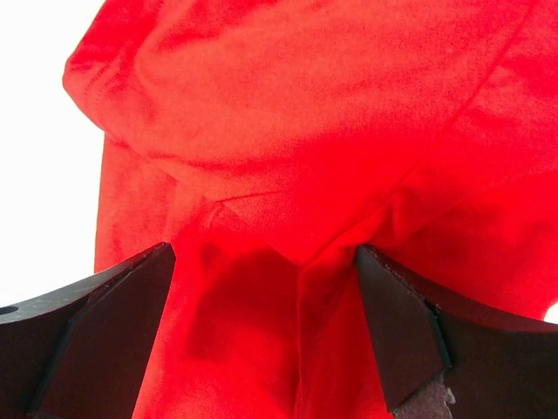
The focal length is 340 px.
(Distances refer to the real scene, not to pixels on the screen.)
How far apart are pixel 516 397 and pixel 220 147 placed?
0.397 ft

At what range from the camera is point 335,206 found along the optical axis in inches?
5.28

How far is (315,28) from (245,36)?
0.095 ft

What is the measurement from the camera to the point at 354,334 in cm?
13.8

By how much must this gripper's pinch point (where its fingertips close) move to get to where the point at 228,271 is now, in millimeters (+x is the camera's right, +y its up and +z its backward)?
(-16, -9, -3)

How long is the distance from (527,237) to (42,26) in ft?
0.857

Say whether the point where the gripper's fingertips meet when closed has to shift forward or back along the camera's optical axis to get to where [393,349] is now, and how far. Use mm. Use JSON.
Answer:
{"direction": "back", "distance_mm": 44}

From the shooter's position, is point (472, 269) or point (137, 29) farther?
point (137, 29)

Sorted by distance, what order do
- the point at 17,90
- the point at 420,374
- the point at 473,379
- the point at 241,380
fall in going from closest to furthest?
the point at 473,379 < the point at 420,374 < the point at 241,380 < the point at 17,90

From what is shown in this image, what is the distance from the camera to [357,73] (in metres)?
0.129

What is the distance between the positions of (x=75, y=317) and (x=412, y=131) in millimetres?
121

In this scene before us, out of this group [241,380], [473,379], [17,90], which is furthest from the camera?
[17,90]

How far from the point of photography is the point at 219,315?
155mm

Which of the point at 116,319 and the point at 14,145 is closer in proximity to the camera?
the point at 116,319

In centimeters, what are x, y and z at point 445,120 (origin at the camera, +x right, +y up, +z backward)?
(6.1, 3.5, -12.4)

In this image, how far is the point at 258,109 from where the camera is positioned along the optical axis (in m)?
0.139

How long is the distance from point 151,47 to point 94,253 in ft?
0.350

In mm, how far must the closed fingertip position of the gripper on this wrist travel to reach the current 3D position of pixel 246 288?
18

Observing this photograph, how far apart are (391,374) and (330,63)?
0.113 meters

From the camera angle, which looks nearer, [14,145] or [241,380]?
[241,380]

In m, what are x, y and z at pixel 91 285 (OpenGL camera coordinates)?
(-0.052, -0.020, -0.094)

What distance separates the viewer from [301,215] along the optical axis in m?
0.137

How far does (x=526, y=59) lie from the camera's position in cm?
11.8

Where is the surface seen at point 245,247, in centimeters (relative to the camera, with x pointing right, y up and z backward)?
(-1.5, -1.4, -15.1)

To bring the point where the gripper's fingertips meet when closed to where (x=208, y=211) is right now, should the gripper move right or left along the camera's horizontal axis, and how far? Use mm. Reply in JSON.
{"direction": "left", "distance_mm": 25}

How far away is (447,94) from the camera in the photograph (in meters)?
0.123

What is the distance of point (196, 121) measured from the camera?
0.476 ft
